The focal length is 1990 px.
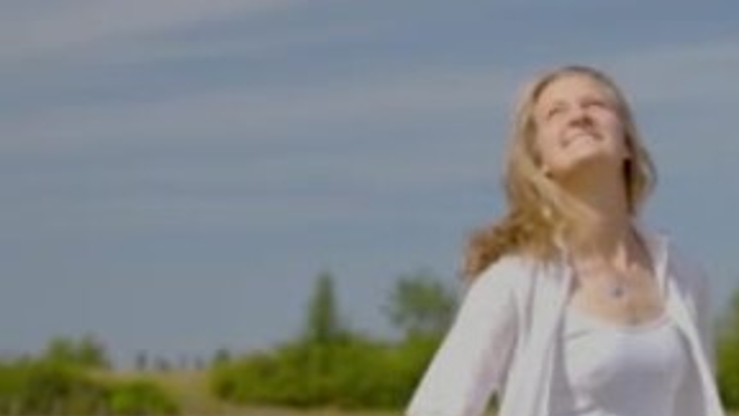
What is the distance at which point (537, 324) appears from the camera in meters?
4.65

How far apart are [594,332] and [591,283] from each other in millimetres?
128

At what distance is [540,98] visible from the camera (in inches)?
188

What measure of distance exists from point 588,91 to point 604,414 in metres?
0.76

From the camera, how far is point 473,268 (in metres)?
4.87

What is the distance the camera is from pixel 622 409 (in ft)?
15.4

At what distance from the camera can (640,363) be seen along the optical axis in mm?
4673

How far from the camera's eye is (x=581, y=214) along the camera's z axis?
4.76 metres

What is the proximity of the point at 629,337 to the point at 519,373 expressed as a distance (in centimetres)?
29

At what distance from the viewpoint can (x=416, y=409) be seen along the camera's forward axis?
4376mm

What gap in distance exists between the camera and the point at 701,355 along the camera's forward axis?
480 centimetres

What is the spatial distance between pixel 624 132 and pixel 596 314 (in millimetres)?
443

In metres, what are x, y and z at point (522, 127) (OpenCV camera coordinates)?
(0.37, -0.20, 4.82)

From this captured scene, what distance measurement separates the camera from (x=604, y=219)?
4.78m

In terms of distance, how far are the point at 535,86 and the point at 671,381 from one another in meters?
0.79

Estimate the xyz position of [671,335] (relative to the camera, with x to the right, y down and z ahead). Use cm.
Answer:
(72, 31, 475)

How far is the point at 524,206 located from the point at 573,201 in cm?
12

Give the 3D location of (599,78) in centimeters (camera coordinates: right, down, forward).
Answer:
(55, -31, 476)
